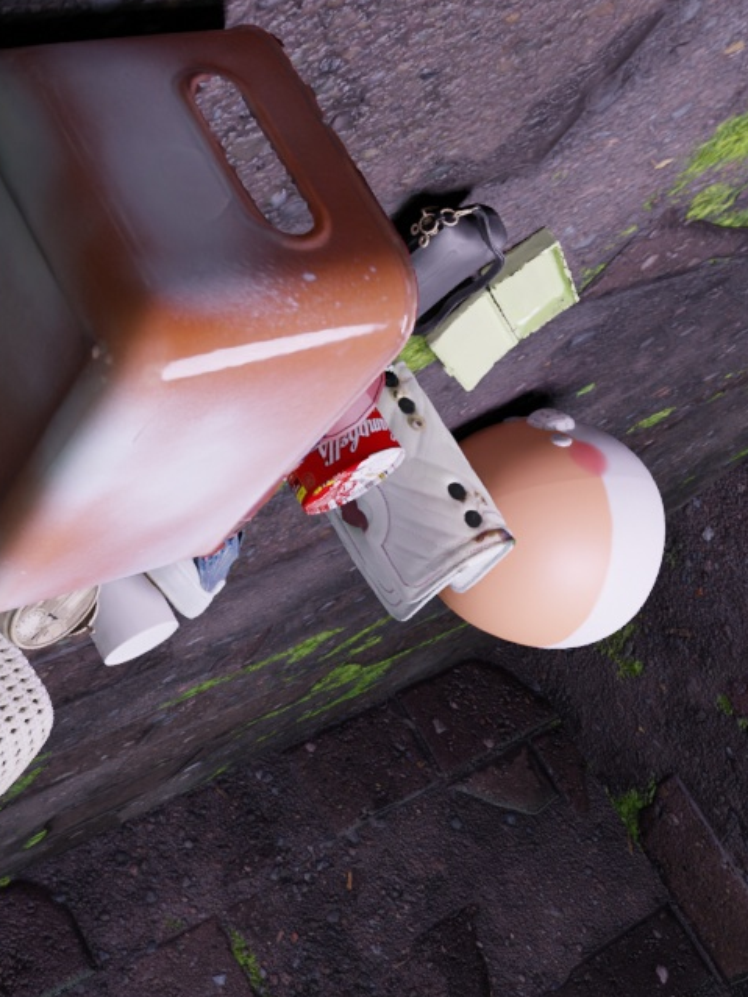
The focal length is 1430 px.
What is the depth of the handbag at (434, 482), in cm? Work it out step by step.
Opposite edges: (386, 370), (505, 555)
Real span ≈ 18.7 cm
Apparent span = √((505 − 386)² + (555 − 370)²) = 220 px
Depth = focal length × real span ÷ apparent span = 1430 × 18.7 ÷ 220 = 121.5 cm
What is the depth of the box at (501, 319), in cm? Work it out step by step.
Opposite edges: (435, 356), (563, 249)
Real span ≈ 14.3 cm
Apparent span = √((563 − 435)² + (356 − 249)²) = 167 px
Depth = focal length × real span ÷ apparent span = 1430 × 14.3 ÷ 167 = 122.4 cm
